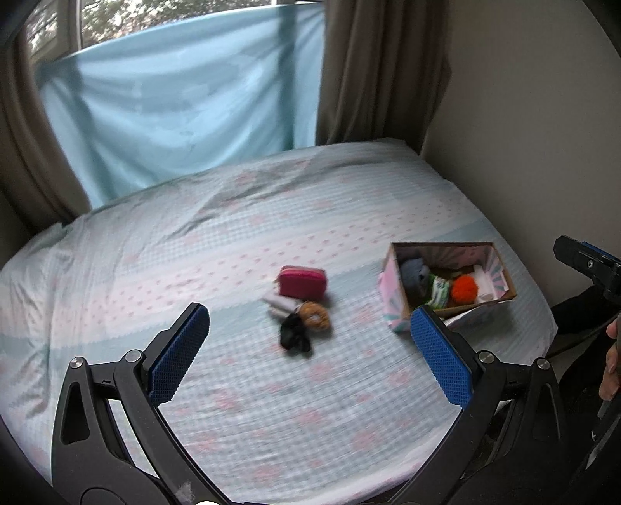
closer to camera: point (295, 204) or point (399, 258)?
point (399, 258)
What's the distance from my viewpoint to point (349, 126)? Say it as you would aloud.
eighty-nine centimetres
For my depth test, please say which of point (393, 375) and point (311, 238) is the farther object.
point (311, 238)
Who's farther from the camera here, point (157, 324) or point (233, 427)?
point (157, 324)
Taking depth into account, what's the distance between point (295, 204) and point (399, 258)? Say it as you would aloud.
thirty-five centimetres
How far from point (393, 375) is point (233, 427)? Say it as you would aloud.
thirty-four centimetres
